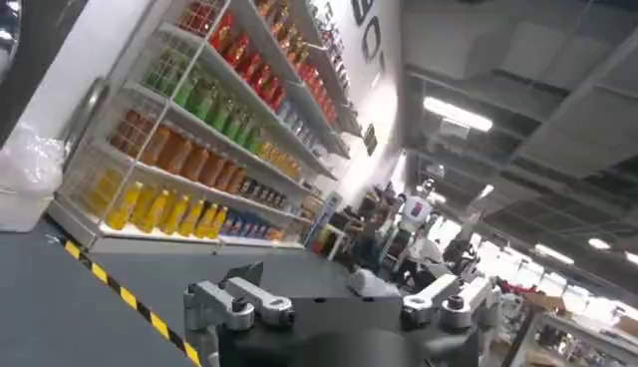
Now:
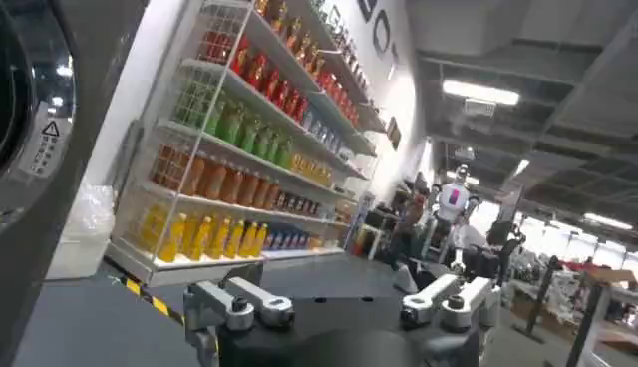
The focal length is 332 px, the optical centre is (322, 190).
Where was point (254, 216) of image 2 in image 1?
[215, 198]
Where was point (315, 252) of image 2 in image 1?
[274, 244]
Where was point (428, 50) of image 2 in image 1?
[414, 65]
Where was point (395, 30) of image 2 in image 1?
[385, 39]
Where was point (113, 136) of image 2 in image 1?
[74, 89]
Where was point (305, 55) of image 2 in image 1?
[290, 44]
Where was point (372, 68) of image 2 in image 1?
[357, 72]
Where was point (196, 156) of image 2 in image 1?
[162, 125]
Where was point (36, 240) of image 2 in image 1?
out of view
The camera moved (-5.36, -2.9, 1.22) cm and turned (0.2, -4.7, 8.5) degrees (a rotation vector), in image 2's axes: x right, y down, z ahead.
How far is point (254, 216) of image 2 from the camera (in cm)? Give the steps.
In image 1: (215, 198)
Lens distortion: small
Without the rotation = (215, 198) rotated by (-0.2, 4.7, -8.5) degrees = (247, 212)
Parallax in x = 247 − 254 = -7 px, too small to triangulate
Estimated depth ≈ 232.2 cm
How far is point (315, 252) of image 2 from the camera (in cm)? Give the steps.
In image 1: (274, 244)
Lens distortion: small
Without the rotation = (274, 244) rotated by (-0.2, 4.7, -8.5) degrees = (310, 249)
Parallax in x = 310 − 315 = -5 px, too small to triangulate
Estimated depth ≈ 340.8 cm
